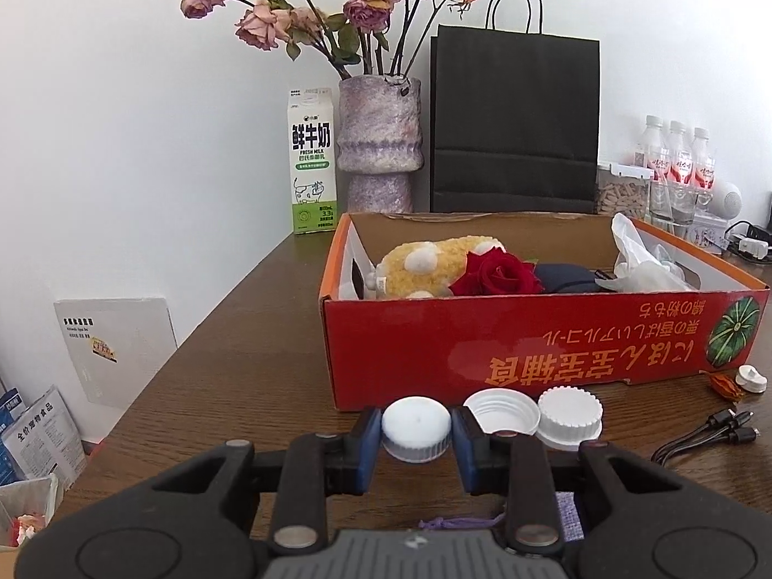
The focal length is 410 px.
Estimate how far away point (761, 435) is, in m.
0.19
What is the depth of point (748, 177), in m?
0.66
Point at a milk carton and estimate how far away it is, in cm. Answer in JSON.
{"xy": [309, 114], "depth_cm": 55.7}
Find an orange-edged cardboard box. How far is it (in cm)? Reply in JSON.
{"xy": [449, 347], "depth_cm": 21.6}
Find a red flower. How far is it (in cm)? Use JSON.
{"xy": [492, 273], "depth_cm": 25.9}
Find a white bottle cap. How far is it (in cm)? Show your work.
Pixel: (416, 425)
Edges: (416, 396), (416, 463)
Span in pixels = 463 - 396 = 67 px
Actual span ≈ 2.4 cm
Depth = focal length * actual span / span in pixels = 410 * 2.4 / 67 = 14.7 cm
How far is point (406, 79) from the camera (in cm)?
51.9
